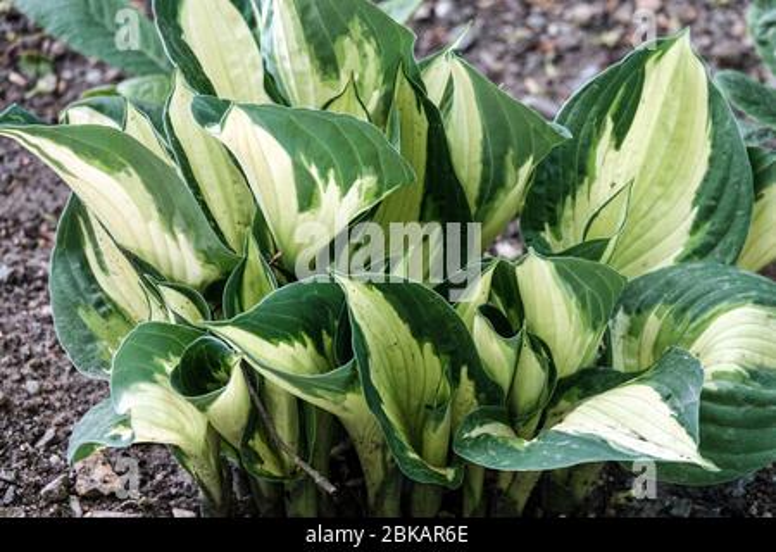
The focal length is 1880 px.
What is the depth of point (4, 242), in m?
1.137
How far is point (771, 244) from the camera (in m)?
0.952
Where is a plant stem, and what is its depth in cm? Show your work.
Pixel: (285, 428)
Edges: (244, 366), (330, 494)
Apparent size = sqrt((330 - 244)**2 + (494 - 366)**2) = 154 px
Actual size ~ 7.3 cm
Depth = focal length * actual size / apparent size = 1880 * 7.3 / 154 = 89.1 cm
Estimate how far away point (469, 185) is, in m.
0.934
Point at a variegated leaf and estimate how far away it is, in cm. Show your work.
Pixel: (600, 425)
Edges: (459, 454), (697, 404)
Apparent size = sqrt((697 - 459)**2 + (454 - 404)**2) = 243 px
Actual size ~ 10.5 cm
Depth = focal length * actual size / apparent size = 1880 * 10.5 / 243 = 81.2 cm
